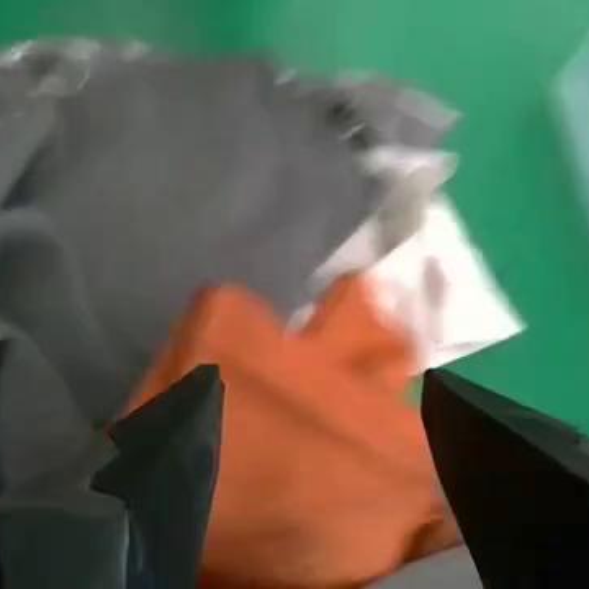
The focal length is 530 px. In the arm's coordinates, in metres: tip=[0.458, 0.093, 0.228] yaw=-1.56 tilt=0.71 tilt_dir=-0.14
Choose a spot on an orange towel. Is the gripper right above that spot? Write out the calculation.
Orange towel: at (290, 408)
Going straight down, the gripper lands at: (287, 421)
Offset right in the picture ~ 0.000 m
Offset up in the picture ~ 0.004 m
Picture right, in the arm's axes = (cos(yaw), sin(yaw)) = (cos(-1.56), sin(-1.56)) = (0.011, -1.000)
Picture up, in the arm's axes = (-sin(yaw), cos(yaw)) = (1.000, 0.011)
Move = offset right * picture right + offset up * picture up = 0.000 * (0.011, -1.000) + 0.004 * (1.000, 0.011) = (0.004, 0.000) m
New position = tip + move = (0.458, 0.093) + (0.004, 0.000) = (0.462, 0.093) m
Distance to move = sqrt(0.004**2 + 0.000**2) = 0.004 m
Lined up (within 0.02 m)? 0.004 < 0.02, so yes
